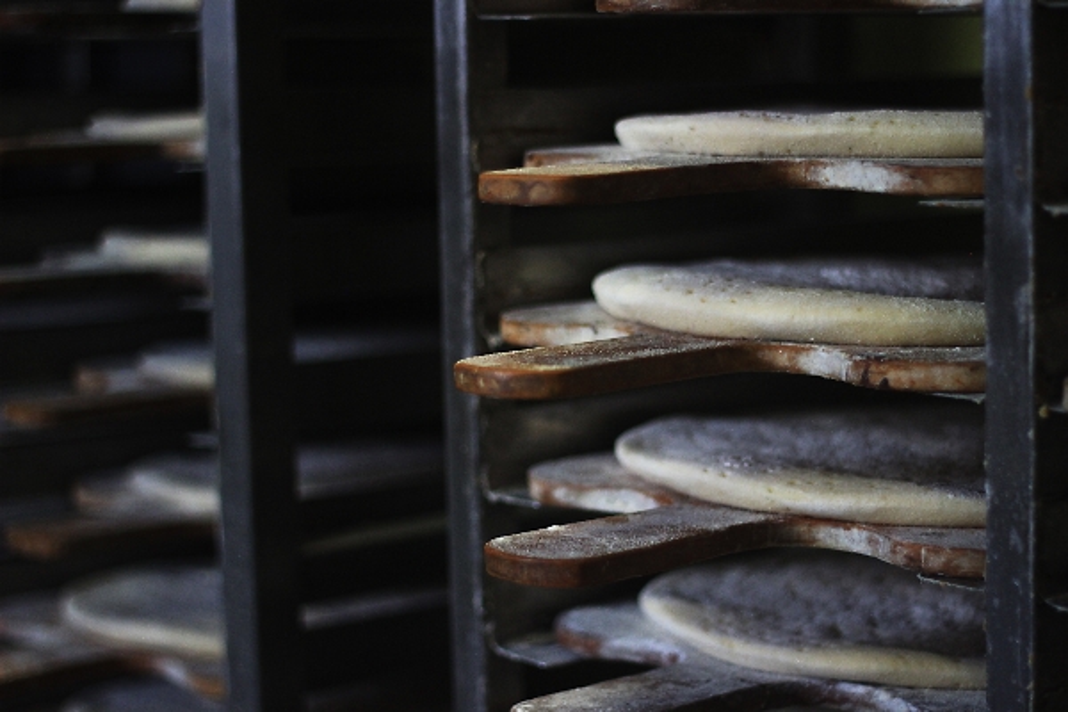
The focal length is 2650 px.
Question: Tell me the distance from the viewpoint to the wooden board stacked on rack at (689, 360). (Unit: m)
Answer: 1.68 m

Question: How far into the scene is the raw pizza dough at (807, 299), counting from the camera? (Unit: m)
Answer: 1.71 m

